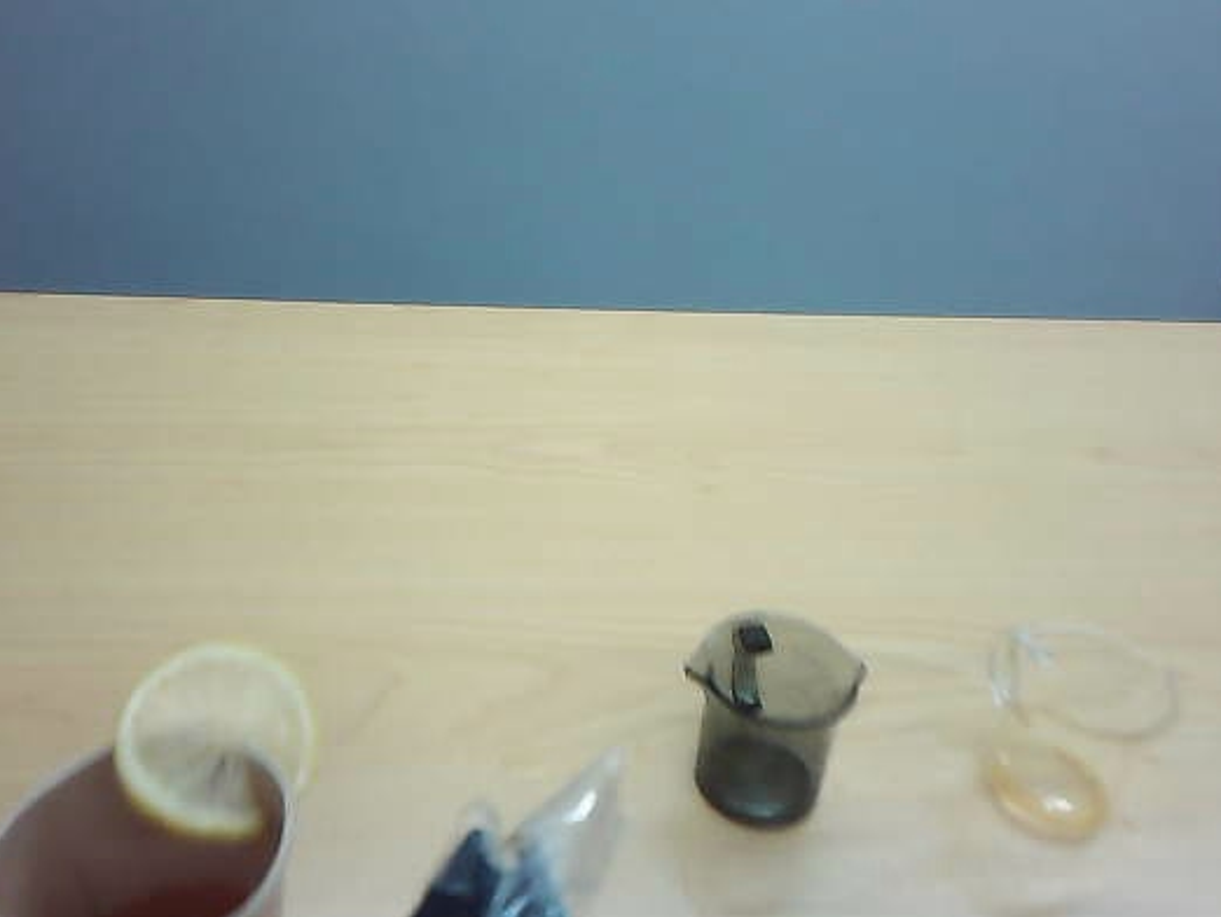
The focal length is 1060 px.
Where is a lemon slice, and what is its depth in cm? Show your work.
Location: (214, 738)
Edges: (141, 807), (290, 672)
Size in pixels = sqrt((290 - 141)**2 + (807 - 672)**2) = 201 px
Physical size ~ 5.7 cm
Distance = focal length * physical size / size in pixels = 1060 * 5.7 / 201 = 30.1 cm
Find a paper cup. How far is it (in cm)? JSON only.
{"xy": [136, 915], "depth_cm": 31.7}
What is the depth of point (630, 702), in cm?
45.8
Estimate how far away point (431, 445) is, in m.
0.616
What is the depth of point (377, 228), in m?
1.618
